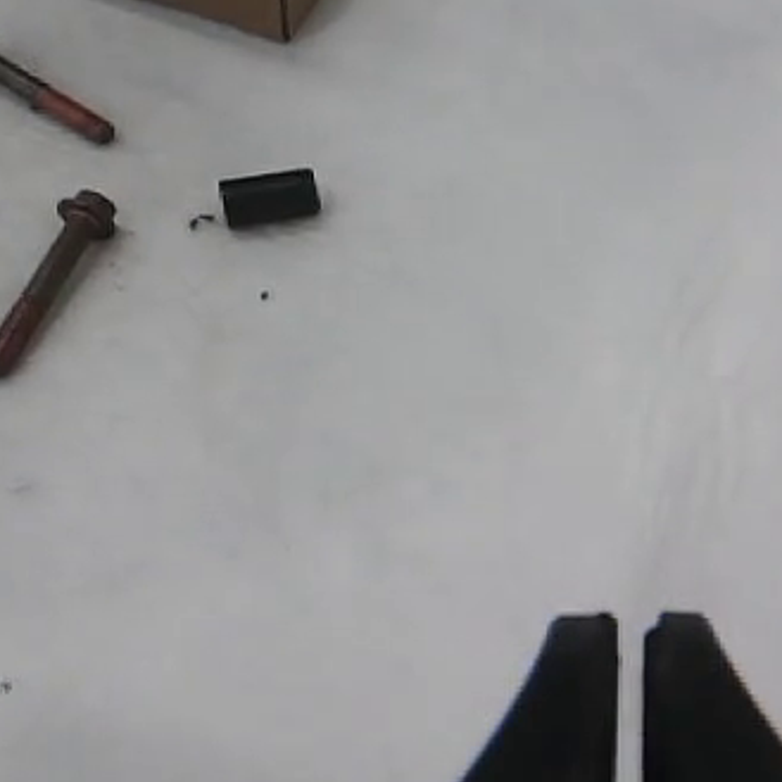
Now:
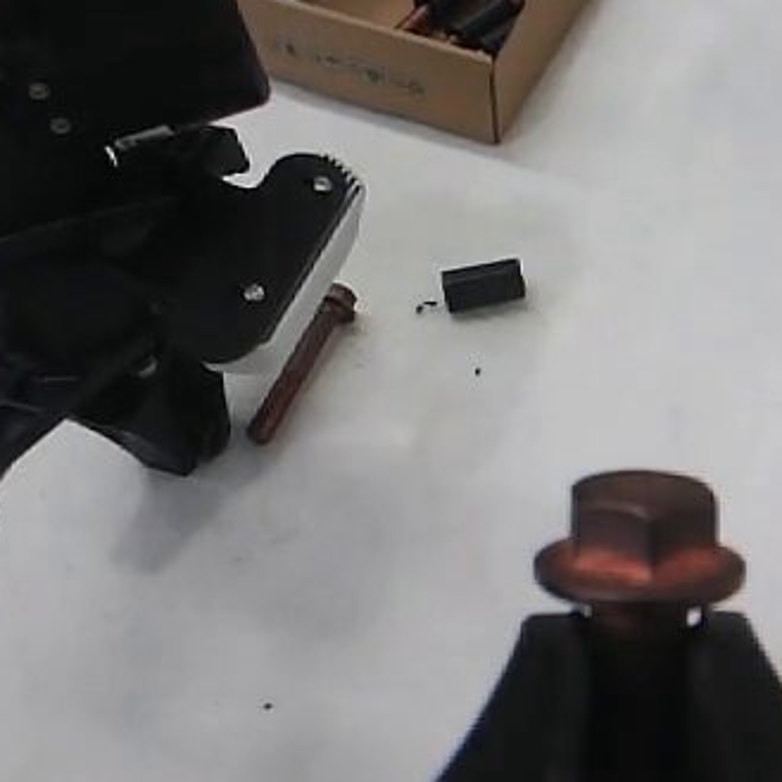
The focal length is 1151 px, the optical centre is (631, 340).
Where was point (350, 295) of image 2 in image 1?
[106, 205]
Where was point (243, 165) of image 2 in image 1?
moved
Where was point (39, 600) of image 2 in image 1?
out of view
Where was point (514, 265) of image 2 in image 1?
[307, 176]
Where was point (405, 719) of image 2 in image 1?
[173, 691]
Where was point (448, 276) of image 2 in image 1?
[227, 187]
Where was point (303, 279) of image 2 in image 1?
moved
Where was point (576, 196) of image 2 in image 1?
[380, 106]
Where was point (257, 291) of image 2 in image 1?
moved
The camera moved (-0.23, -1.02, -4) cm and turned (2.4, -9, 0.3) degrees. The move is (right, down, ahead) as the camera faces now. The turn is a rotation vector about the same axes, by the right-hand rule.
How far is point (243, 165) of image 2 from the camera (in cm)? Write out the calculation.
Same point in image 1: it moved, so can't triangulate
Depth ≈ 34.7 cm
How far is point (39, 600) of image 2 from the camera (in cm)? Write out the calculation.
Same point in image 1: out of view, so can't triangulate
Depth ≈ 42.5 cm
